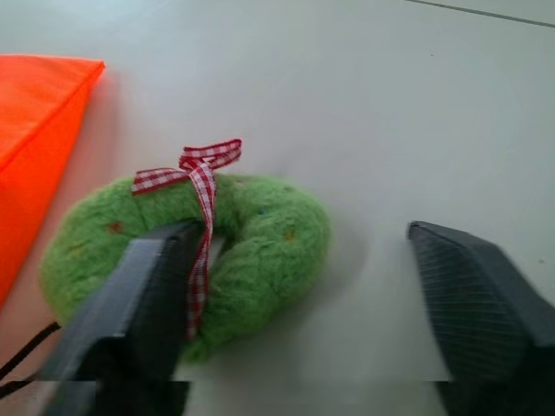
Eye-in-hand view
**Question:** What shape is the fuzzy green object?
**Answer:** A rounded ring

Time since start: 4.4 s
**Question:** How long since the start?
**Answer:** It has been 4.4 s since the start.

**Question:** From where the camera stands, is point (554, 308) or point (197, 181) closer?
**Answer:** Point (554, 308)

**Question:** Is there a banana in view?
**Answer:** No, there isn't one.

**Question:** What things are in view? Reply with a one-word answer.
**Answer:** Wreath

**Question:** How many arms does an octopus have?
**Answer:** Eight arms

